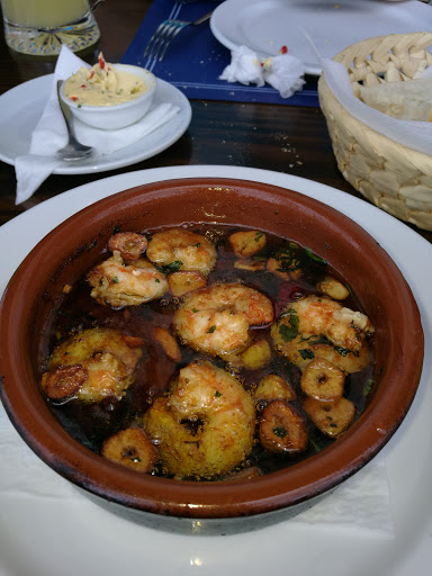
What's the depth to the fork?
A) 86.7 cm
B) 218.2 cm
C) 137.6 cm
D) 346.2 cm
A
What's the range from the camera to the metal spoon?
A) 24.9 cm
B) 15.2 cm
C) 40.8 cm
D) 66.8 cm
D
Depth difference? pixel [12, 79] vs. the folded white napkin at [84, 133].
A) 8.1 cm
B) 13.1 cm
B
